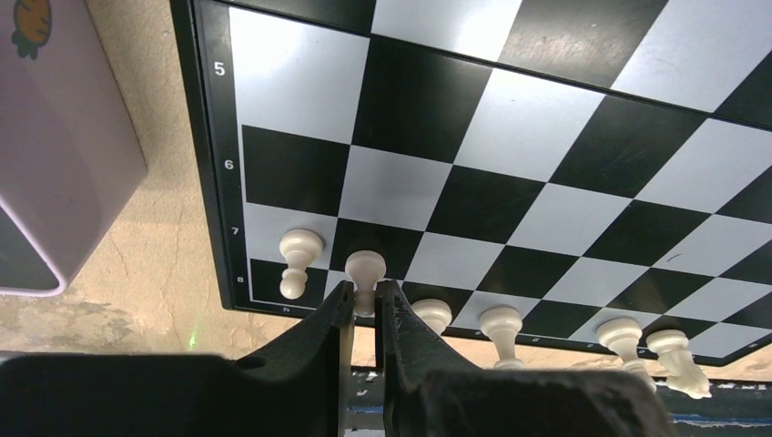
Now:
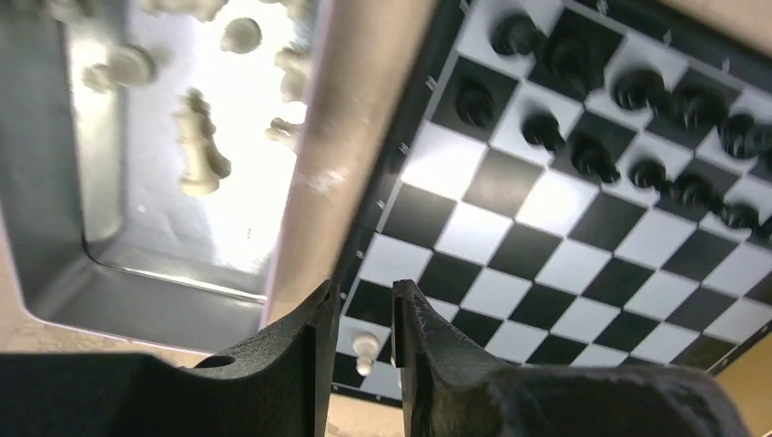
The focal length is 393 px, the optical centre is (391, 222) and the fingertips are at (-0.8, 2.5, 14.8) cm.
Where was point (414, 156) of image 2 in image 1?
out of view
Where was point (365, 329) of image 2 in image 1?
[300, 224]
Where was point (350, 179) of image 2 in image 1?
out of view
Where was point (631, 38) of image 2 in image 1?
out of view
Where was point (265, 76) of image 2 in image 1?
out of view
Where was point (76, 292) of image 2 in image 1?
out of view
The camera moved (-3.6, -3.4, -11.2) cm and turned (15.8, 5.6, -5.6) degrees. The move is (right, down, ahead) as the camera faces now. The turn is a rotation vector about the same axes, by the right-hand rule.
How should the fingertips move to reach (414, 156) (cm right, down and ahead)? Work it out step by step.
Same point in image 1: out of view, so can't triangulate
Estimated depth ≈ 18.5 cm
Right of the camera = (x - centre x) · depth / focal length = (414 - 391) · 18.5 / 393 = 1.1 cm
Down from the camera = (y - centre y) · depth / focal length = (156 - 222) · 18.5 / 393 = -3.1 cm
Offset = (right, down, depth) - fingertips = (1.1, -3.1, 18.5) - (-0.8, 2.5, 14.8) = (1.9, -5.6, 3.7) cm
Between the fingers? no
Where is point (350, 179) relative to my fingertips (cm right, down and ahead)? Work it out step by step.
Same point in image 1: out of view, so can't triangulate
Estimated depth ≈ 20.7 cm
Right of the camera = (x - centre x) · depth / focal length = (350 - 391) · 20.7 / 393 = -2.2 cm
Down from the camera = (y - centre y) · depth / focal length = (179 - 222) · 20.7 / 393 = -2.3 cm
Offset = (right, down, depth) - fingertips = (-2.2, -2.3, 20.7) - (-0.8, 2.5, 14.8) = (-1.4, -4.8, 5.9) cm
Between the fingers? no
